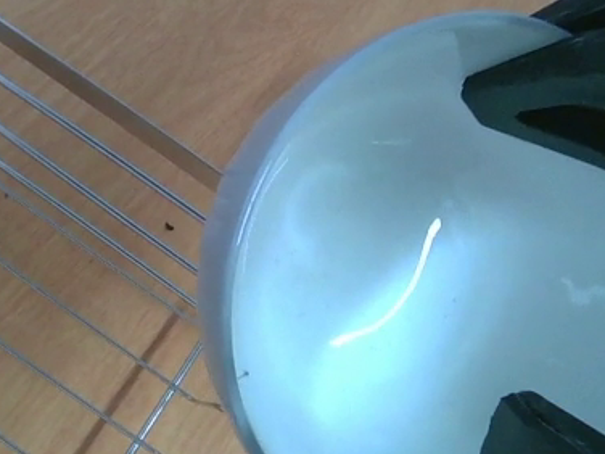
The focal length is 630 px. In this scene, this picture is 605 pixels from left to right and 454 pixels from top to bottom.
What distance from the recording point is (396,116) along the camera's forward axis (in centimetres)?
16.9

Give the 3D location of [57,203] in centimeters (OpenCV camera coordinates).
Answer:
(-13.4, -1.3, 33.0)

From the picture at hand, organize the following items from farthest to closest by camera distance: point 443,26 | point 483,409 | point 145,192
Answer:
point 145,192, point 483,409, point 443,26

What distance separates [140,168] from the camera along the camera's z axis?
1.178 feet

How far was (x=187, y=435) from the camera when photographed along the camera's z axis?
1.023 ft

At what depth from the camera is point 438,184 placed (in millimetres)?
187

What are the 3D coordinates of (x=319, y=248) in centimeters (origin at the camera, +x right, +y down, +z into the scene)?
(0.4, 0.6, 18.1)

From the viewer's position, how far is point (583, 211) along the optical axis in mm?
176

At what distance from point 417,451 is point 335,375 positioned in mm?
28

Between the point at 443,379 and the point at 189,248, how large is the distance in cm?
19.9

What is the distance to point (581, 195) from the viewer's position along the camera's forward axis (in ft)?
0.57

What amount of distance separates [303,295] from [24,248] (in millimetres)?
198

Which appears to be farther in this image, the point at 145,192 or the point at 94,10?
the point at 94,10

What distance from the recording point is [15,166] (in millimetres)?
330

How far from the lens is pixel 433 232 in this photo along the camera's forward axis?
19.2cm

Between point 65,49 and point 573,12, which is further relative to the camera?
point 65,49

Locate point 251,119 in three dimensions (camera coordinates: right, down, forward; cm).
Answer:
(-3.3, -7.0, 40.6)

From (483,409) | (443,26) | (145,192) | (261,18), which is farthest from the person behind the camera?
(261,18)

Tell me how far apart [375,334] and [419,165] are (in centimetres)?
5.0

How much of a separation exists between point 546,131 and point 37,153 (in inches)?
10.78

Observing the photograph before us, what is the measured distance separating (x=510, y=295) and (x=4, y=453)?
0.748ft

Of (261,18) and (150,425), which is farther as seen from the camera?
(261,18)

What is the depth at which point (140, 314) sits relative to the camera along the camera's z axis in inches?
12.84
